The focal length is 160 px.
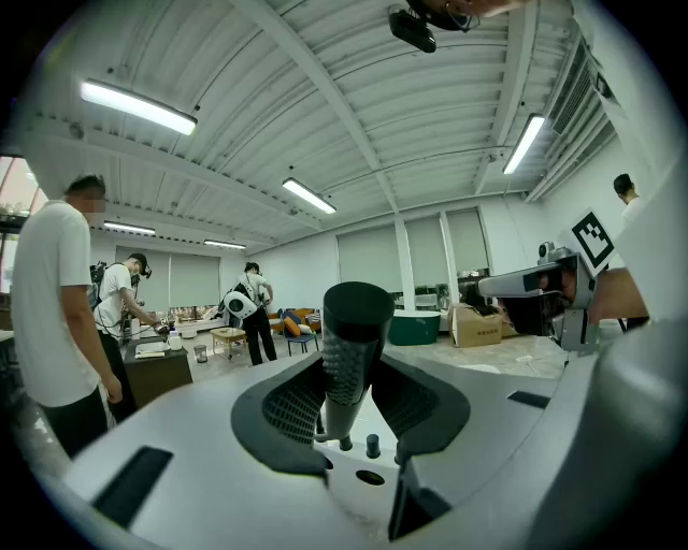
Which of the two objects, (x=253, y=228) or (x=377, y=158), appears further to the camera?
(x=253, y=228)

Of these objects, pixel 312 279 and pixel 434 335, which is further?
pixel 312 279

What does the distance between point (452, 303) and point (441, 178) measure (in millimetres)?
2276

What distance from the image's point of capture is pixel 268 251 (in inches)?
202.32

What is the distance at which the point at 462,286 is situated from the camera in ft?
9.583

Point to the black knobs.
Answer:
(372, 443)

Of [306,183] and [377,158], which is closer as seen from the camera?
[377,158]

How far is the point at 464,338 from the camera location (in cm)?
212.0

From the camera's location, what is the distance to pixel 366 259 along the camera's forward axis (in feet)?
12.546

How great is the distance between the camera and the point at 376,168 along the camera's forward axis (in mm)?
1959

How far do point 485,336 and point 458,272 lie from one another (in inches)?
55.70

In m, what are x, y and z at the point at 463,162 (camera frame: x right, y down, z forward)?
(1.853, -1.746, 1.931)

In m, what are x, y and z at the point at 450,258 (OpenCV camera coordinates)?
(2.113, -0.300, 2.943)

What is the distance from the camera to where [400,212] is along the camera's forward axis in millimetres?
3417

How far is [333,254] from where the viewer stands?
410.1cm

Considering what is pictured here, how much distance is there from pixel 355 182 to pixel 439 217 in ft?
6.536

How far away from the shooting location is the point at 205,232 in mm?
3227

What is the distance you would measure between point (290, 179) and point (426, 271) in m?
3.012
